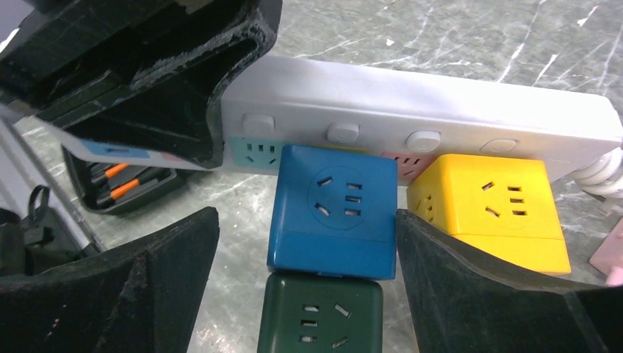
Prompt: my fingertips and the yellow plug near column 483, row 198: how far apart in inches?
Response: roughly 3.4 inches

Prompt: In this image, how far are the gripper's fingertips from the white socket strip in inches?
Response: roughly 2.0 inches

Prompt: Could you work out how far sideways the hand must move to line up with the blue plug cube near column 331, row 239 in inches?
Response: right: 0.5 inches

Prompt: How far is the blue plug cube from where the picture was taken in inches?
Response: roughly 5.6 inches

